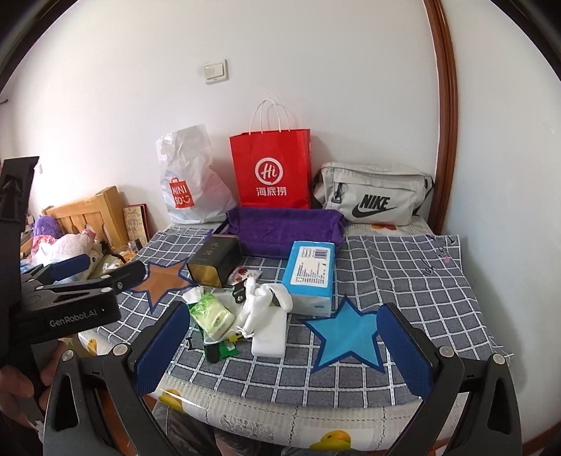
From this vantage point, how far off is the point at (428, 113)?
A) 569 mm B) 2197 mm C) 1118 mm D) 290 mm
A
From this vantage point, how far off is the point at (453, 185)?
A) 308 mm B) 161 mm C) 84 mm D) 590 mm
D
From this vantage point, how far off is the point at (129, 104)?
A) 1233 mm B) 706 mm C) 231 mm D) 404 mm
B
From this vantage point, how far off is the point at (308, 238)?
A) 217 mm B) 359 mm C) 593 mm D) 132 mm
C
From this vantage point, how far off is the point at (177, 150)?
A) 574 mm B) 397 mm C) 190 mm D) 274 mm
A
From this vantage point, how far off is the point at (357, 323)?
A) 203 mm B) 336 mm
B
